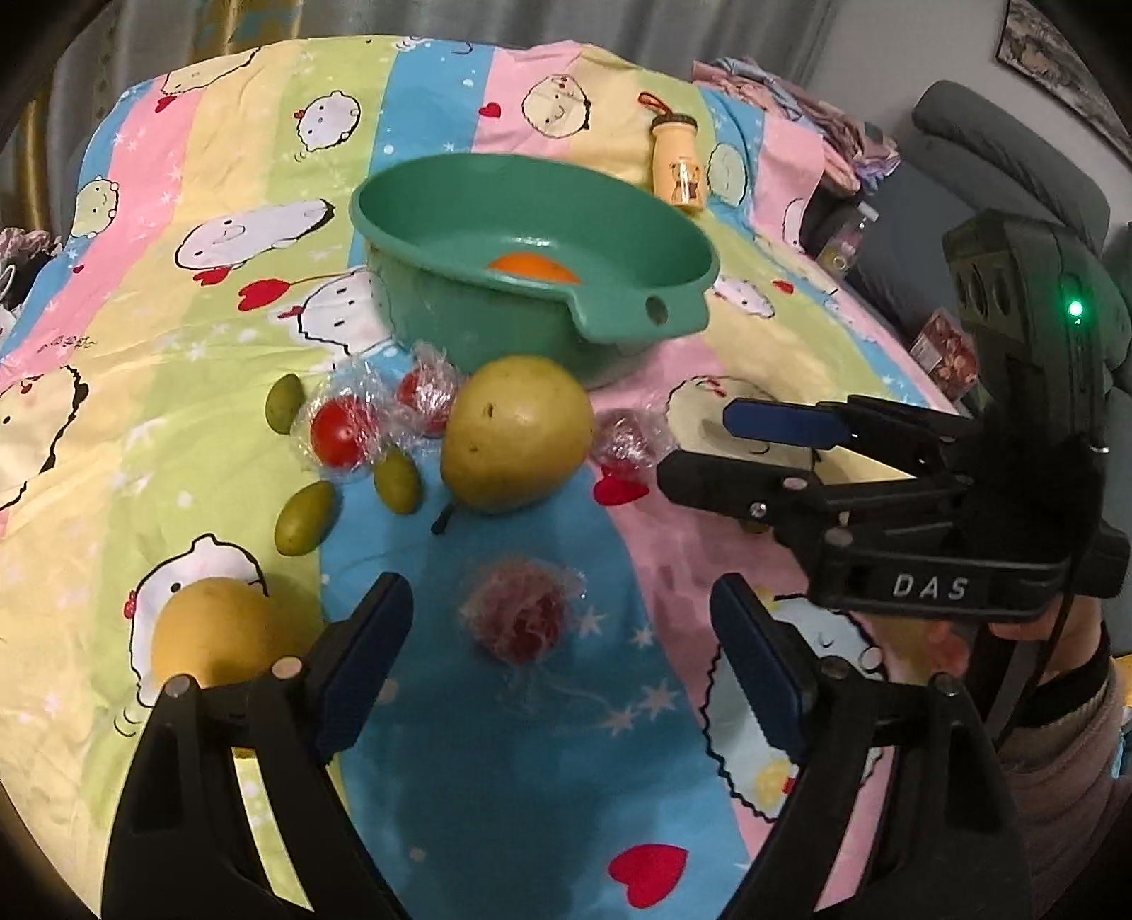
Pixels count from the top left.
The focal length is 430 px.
object width the yellow-green fruit at (521, 423) (millimeters) = 61
the yellow-green fruit at (521, 423) distance from viewpoint (millimeters) = 147
greater camera distance (the green bowl at (434, 219), the yellow bottle at (678, 174)) = yellow bottle
Distance (the yellow-green fruit at (521, 423), the green bowl at (434, 219)) (millimeters) = 211
